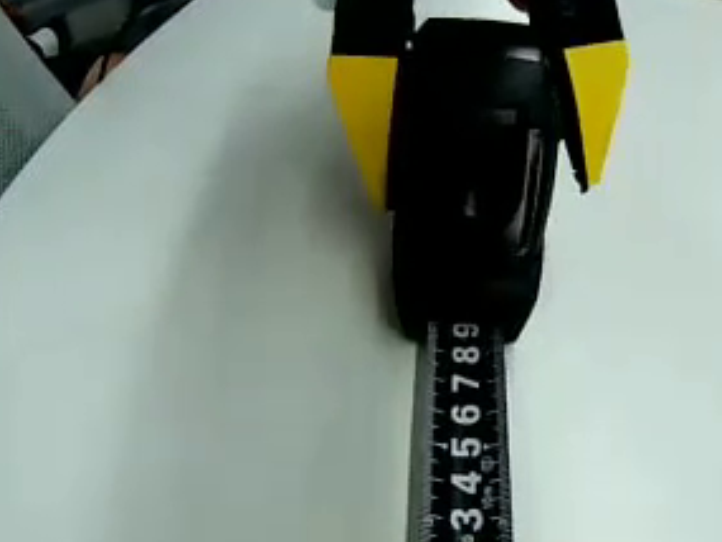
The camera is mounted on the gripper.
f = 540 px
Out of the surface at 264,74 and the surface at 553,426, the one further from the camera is the surface at 264,74.
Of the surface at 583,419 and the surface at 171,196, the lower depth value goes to the surface at 583,419.
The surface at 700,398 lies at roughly fourteen centimetres from the camera.
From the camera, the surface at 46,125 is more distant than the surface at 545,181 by twenty-one centimetres.
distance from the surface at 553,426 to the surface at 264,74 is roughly twenty-eight centimetres
